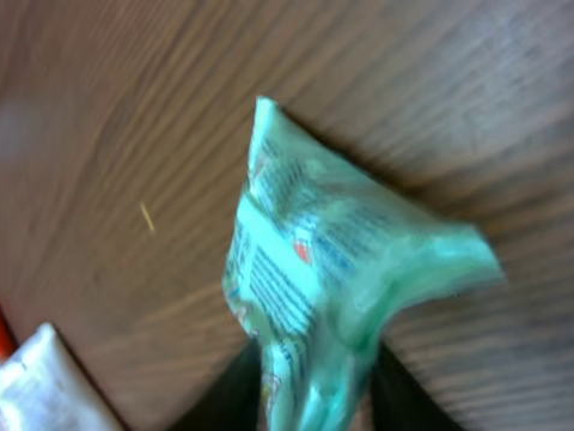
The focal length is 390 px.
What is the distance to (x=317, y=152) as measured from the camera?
6.06 inches

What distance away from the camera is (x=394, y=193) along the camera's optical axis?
14.5 centimetres

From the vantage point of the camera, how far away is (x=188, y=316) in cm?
24.6

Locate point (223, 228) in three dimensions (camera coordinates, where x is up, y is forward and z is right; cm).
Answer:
(-0.7, 20.7, -3.3)

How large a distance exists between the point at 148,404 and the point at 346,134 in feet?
0.877

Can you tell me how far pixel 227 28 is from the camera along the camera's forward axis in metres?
0.174

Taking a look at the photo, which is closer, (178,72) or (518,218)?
(518,218)

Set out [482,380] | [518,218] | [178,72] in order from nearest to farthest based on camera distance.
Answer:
[518,218]
[482,380]
[178,72]

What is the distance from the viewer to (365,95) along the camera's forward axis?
0.145 metres

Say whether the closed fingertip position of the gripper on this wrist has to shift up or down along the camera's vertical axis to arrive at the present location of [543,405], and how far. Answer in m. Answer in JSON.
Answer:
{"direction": "down", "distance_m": 0.034}

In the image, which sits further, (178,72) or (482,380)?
(178,72)

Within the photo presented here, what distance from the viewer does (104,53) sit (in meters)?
0.230

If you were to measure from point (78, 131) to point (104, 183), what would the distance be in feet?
0.130

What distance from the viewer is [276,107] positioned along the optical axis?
0.168m

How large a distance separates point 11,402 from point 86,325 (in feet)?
0.309

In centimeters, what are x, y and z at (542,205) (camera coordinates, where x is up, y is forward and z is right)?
(0.3, 11.8, 8.2)

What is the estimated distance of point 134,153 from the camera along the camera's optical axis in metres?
0.237

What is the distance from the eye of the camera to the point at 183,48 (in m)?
0.192

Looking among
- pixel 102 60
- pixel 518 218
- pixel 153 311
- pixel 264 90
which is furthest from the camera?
pixel 153 311

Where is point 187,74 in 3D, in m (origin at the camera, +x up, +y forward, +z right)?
(0.070, 0.196, -0.049)

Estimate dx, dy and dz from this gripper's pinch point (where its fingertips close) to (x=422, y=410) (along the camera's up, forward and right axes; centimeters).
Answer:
(0.4, -3.6, 1.5)

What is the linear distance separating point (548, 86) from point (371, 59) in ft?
0.193

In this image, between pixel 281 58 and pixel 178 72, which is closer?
pixel 281 58

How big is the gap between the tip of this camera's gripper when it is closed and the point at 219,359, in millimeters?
160

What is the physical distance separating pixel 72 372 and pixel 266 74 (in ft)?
1.057

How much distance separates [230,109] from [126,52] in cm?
8.1

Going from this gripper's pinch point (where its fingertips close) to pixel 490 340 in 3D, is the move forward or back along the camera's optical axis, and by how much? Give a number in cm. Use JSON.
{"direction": "forward", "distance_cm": 4.4}
